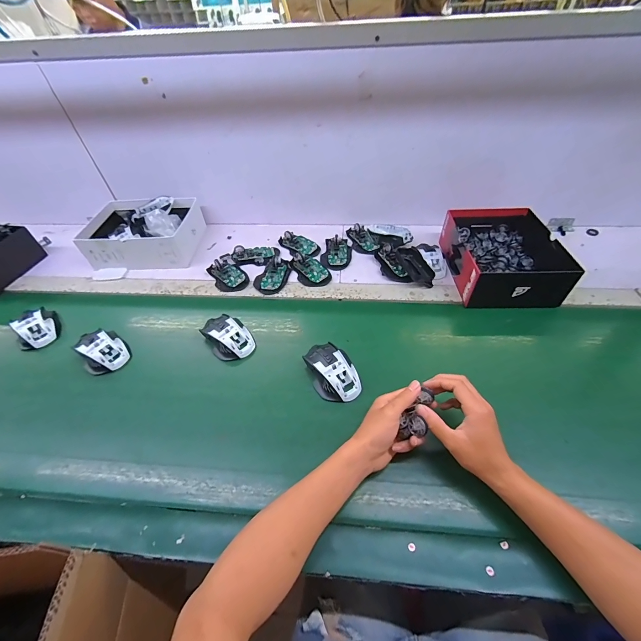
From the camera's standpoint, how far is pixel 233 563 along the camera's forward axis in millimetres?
307

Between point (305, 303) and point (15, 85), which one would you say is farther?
point (15, 85)

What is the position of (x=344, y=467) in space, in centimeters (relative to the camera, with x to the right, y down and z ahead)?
(3.0, 17.9, 37.4)

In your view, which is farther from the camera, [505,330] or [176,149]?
[176,149]

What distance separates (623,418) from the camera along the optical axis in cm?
49.4

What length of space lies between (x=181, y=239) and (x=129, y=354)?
0.307 metres

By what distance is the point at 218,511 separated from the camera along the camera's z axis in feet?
1.303

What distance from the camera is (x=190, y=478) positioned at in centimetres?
42.7

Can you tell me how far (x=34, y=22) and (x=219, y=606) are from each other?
1.947 metres

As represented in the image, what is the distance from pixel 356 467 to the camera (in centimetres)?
37.9

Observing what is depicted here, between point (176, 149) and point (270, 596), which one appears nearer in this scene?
point (270, 596)

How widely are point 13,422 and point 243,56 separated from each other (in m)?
0.788

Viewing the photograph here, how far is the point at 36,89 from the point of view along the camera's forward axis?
0.900m

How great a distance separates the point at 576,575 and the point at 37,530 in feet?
2.077

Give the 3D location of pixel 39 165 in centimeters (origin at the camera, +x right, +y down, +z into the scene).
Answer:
(-91.0, -50.1, 98.9)

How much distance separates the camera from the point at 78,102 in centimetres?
68.2

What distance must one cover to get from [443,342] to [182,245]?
2.063 ft

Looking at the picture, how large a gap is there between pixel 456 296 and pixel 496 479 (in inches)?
14.86

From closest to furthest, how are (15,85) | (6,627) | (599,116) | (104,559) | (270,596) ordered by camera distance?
1. (270,596)
2. (104,559)
3. (6,627)
4. (599,116)
5. (15,85)

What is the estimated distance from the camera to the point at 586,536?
31.4 cm

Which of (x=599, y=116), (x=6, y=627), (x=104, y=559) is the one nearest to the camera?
(x=104, y=559)

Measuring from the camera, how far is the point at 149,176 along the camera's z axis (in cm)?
79.4

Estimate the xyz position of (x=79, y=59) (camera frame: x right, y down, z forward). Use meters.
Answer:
(-0.494, -0.535, 0.627)
